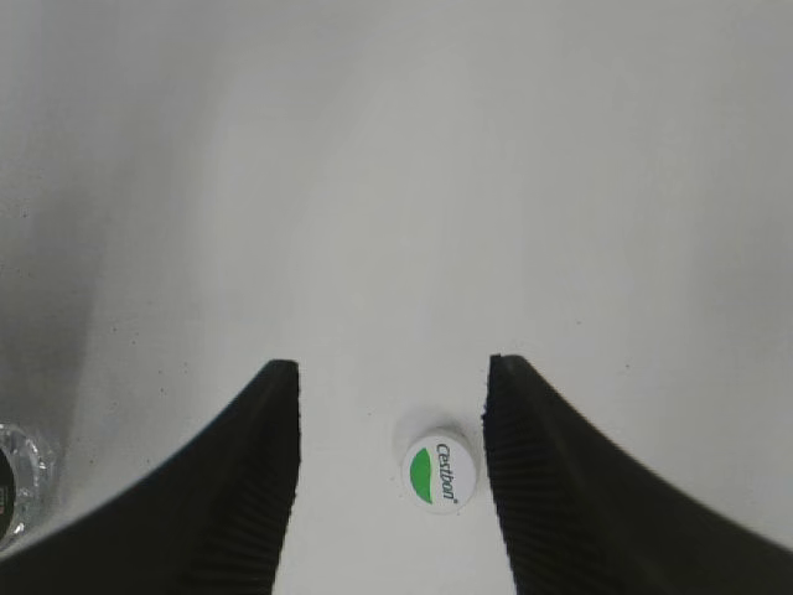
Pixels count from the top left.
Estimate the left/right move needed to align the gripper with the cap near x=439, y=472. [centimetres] From here, 2.0 centimetres right.
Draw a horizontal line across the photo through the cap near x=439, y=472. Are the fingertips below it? No.
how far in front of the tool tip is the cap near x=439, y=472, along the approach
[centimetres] The cap near x=439, y=472: 8.9 centimetres.
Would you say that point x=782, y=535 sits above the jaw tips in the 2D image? No.
